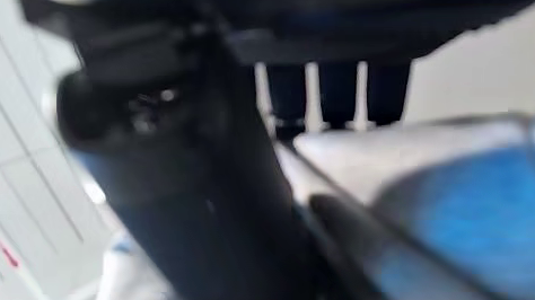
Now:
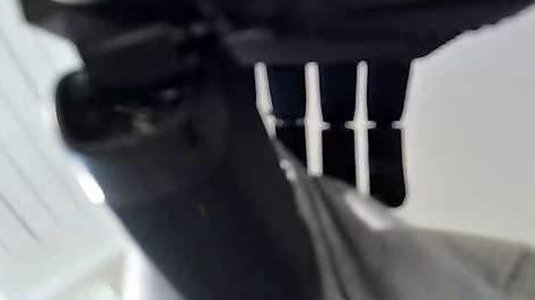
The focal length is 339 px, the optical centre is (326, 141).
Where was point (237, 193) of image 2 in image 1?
on the gripper
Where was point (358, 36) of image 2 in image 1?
on the gripper
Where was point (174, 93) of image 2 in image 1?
on the gripper
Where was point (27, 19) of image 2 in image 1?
on the gripper
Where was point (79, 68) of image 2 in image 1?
on the gripper
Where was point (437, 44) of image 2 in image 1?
on the gripper
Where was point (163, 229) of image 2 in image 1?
on the gripper
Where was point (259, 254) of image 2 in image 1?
on the gripper
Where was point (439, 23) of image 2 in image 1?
on the gripper
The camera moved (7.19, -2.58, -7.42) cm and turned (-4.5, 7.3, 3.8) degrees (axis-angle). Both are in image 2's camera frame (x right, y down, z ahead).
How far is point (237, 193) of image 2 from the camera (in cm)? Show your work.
In image 1: it moves with the camera, so can't triangulate
Estimated depth ≈ 6.2 cm
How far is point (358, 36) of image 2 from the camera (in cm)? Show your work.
In image 1: it moves with the camera, so can't triangulate
Estimated depth ≈ 6.5 cm
